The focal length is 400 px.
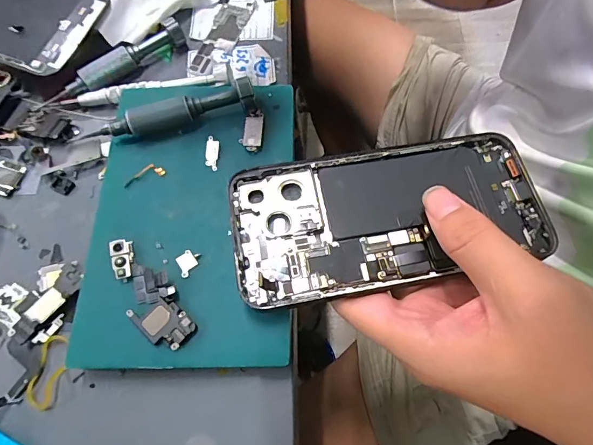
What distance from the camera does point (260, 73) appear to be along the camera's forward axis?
27.5 cm

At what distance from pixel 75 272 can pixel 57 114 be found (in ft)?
0.368

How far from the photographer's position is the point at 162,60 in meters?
0.286

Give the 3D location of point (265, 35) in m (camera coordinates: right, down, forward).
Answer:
(-0.021, -0.133, 0.287)

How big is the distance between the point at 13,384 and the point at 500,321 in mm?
232

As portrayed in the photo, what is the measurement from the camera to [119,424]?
0.196 metres

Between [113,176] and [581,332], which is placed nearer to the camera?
[581,332]

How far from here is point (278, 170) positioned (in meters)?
0.218

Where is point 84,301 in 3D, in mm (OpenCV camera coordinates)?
(-107, 40, 206)

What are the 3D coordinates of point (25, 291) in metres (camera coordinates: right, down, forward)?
(-0.149, 0.038, 0.226)

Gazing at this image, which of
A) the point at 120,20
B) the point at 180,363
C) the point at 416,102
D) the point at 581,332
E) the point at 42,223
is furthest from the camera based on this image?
the point at 416,102

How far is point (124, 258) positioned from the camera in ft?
0.682

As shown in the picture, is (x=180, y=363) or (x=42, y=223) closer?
(x=180, y=363)

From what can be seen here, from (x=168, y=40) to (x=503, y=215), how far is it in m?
0.245

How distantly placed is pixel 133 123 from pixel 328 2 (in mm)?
490

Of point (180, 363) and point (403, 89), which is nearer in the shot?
point (180, 363)

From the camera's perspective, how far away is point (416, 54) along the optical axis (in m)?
0.542

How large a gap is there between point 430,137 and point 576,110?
29.3cm

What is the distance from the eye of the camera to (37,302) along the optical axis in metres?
0.217

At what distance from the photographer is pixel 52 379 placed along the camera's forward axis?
206 mm

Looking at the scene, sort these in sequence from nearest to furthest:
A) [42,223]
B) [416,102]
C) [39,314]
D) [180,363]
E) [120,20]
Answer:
[180,363], [39,314], [42,223], [120,20], [416,102]

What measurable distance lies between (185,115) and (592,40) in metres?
0.237

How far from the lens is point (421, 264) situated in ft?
0.623
